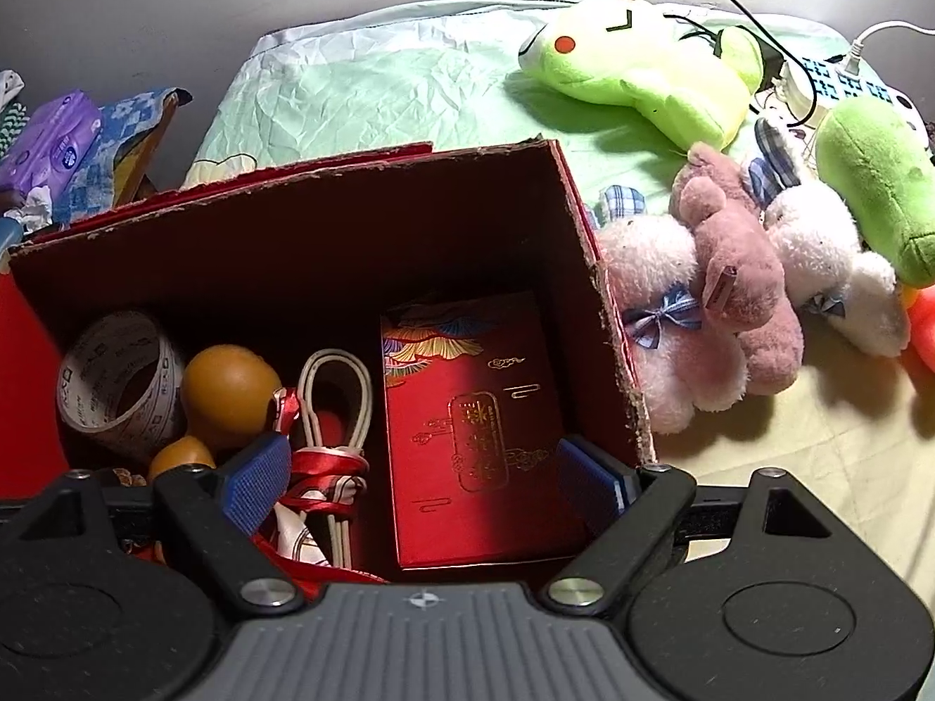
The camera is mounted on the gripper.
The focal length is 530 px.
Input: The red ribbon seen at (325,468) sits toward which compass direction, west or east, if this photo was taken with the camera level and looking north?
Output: West
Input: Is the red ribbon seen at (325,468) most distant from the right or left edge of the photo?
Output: Right
